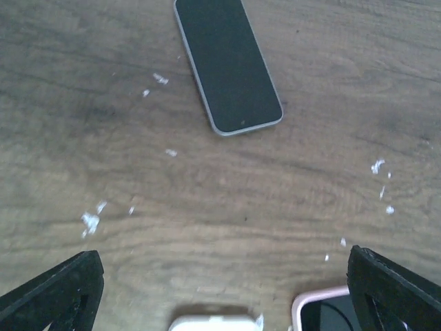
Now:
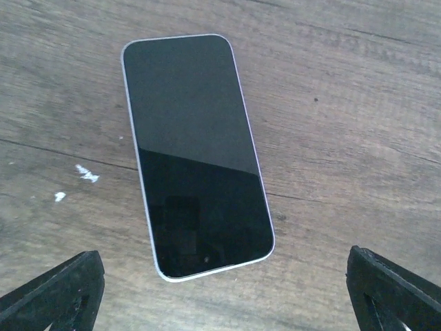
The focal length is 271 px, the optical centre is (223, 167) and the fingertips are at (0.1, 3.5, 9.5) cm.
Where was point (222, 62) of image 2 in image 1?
[238, 12]
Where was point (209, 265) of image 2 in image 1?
[244, 125]
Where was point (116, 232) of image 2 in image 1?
[184, 113]
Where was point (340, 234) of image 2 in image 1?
[323, 112]
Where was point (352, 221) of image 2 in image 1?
[329, 104]
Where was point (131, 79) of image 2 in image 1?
[182, 20]
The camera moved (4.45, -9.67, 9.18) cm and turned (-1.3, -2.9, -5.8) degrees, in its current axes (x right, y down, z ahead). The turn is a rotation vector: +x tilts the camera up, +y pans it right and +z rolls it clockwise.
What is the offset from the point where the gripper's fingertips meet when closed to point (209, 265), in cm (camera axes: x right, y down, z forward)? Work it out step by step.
In image 1: (244, 125)
Lens distortion: small
With the camera's turn undone = (244, 125) rotated by (1.3, 2.9, 5.8) degrees = (262, 121)
Parallax in y = 121 - 265 = -144 px
Pixels from centre = 121 - 167 = -46 px
Depth = (focal length * move down - pixels from centre * move ahead) / parallax = (271 * (-9.67) - (-46) * 9.18) / (-144) = (-2620.57 - (-422.28)) / (-144) = -2198.29 / (-144) = 15.3 cm
Right of the camera = (x - centre x) * depth / focal length = (209 - 223) * 15.3 / 271 = -0.8 cm
Down from the camera = (y - centre y) * depth / focal length = (265 - 167) * 15.3 / 271 = 5.5 cm
From the fingertips = (right, down, depth) - fingertips = (-0.8, 5.5, 15.3) - (0.1, 3.5, 9.5) = (-0.9, 2.0, 5.8) cm
Between the fingers? no
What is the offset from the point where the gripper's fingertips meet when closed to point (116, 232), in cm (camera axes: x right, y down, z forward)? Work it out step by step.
In image 1: (184, 113)
Lens distortion: small
With the camera's turn undone = (184, 113) rotated by (1.3, 2.9, 5.8) degrees = (204, 104)
Parallax in y = 104 - 232 = -128 px
Pixels from centre = 104 - 167 = -63 px
Depth = (focal length * move down - pixels from centre * move ahead) / parallax = (271 * (-9.67) - (-63) * 9.18) / (-128) = (-2620.57 - (-578.34)) / (-128) = -2042.23 / (-128) = 16.0 cm
Right of the camera = (x - centre x) * depth / focal length = (116 - 223) * 16.0 / 271 = -6.3 cm
Down from the camera = (y - centre y) * depth / focal length = (232 - 167) * 16.0 / 271 = 3.8 cm
From the fingertips = (right, down, depth) - fingertips = (-6.3, 3.8, 16.0) - (0.1, 3.5, 9.5) = (-6.4, 0.3, 6.5) cm
Between the fingers? no
